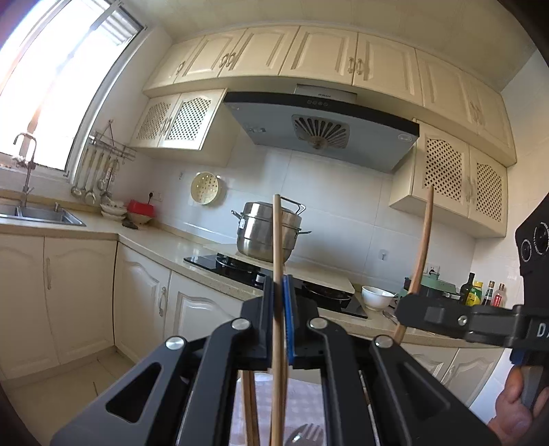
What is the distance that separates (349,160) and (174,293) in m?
1.163

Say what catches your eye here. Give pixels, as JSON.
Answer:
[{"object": "wooden chopstick", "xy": [277, 239]}]

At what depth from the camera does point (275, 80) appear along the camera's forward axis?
90.8cm

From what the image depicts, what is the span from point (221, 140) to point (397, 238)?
4.043 ft

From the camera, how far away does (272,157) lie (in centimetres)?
130.0

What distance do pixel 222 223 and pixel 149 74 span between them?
4.509 ft

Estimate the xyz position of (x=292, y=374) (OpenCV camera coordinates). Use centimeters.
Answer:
(5.7, 52.1, 63.0)

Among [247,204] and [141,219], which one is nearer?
[247,204]

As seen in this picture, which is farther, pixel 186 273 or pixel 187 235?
pixel 187 235

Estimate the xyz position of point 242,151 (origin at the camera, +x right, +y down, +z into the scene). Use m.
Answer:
(-0.230, -0.525, 1.347)

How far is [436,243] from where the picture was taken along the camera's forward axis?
1.041 metres

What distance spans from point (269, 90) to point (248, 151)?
445 mm

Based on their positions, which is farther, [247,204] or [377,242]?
[377,242]

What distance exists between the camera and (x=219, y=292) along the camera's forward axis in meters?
0.709

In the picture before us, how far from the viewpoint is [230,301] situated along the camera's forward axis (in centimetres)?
69.9

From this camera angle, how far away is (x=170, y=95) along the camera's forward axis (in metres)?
1.173

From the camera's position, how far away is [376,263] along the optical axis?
1.124 m

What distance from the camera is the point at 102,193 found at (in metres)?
1.120
